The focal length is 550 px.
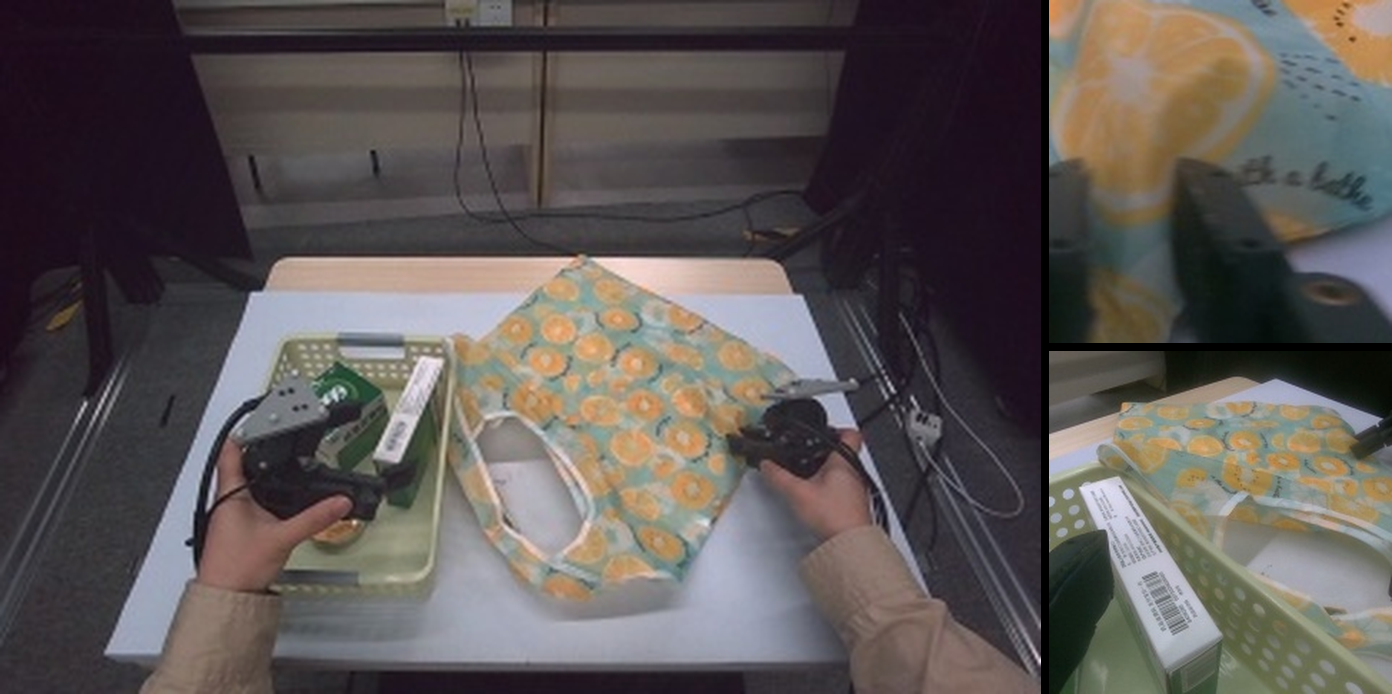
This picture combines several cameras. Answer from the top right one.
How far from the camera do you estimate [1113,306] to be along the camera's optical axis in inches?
3.33

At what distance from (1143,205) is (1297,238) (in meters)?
0.026

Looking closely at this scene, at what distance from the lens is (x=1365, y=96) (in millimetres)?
106

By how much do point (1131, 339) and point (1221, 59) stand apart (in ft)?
0.167

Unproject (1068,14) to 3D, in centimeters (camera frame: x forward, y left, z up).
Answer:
(10.8, 3.1, 3.2)

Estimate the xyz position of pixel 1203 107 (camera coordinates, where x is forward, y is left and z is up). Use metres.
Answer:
(0.098, 0.003, 0.011)

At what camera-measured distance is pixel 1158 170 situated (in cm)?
9.4

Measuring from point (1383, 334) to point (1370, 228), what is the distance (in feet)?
0.123

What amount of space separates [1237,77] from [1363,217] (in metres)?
0.032

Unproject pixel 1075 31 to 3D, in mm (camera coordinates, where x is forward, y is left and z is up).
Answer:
(104, 28, 27)

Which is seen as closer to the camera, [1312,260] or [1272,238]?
[1272,238]

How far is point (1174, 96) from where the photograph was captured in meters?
0.097

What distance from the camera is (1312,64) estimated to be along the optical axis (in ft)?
0.351

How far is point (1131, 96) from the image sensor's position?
0.096 m

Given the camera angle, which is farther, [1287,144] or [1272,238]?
[1287,144]

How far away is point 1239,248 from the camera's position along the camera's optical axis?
2.86 inches

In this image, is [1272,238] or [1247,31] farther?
[1247,31]

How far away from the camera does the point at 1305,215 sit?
9.8cm

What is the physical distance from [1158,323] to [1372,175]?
0.044 m

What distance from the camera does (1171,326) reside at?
8.7 centimetres
